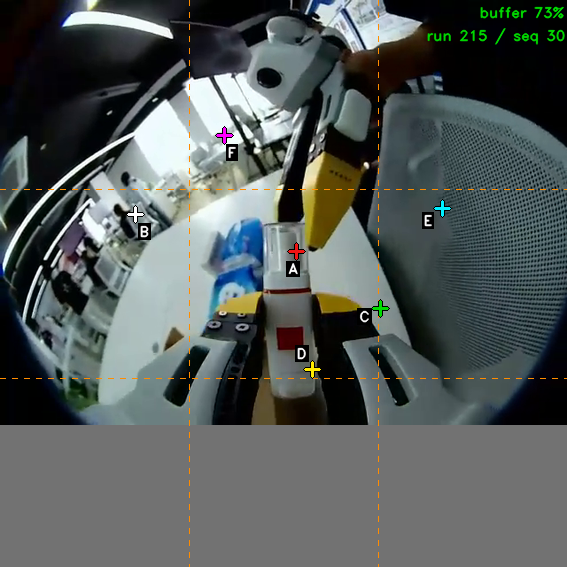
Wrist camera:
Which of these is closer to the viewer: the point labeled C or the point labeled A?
point labeled A
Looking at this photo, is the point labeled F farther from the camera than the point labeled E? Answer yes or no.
Yes
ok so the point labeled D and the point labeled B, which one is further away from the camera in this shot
point labeled B
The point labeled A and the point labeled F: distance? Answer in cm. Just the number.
477.4
